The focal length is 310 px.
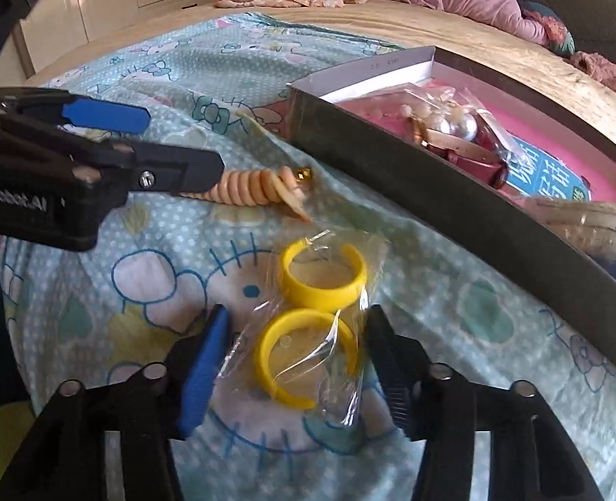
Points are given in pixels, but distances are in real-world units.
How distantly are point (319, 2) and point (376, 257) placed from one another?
0.949m

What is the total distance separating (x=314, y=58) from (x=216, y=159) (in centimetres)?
23.3

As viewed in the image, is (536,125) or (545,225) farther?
(536,125)

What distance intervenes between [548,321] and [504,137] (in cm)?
12.9

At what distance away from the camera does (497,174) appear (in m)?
0.139

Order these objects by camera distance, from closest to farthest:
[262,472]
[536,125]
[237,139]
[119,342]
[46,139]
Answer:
[46,139], [262,472], [119,342], [237,139], [536,125]

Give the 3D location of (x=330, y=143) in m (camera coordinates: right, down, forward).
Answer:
(0.013, -0.058, 0.158)

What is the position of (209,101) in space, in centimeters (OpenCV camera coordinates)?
(-6.9, -10.4, 18.7)

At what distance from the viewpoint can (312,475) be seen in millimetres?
80

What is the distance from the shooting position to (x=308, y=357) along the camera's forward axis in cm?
10.6

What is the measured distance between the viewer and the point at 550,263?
0.325 feet

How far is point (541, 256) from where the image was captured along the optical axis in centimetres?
10.1

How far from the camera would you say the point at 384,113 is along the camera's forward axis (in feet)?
0.527

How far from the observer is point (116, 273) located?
125mm

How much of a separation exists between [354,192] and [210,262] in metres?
0.077

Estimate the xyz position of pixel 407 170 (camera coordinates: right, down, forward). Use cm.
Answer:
(4.6, -3.6, 13.2)

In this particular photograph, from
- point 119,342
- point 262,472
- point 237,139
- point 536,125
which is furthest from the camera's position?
point 536,125

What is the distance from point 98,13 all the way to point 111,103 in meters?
2.046

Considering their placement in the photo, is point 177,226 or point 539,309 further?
point 177,226

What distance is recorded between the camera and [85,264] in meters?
0.126

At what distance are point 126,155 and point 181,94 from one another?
0.165 meters

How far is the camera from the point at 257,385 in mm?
100

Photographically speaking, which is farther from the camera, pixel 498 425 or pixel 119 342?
pixel 119 342
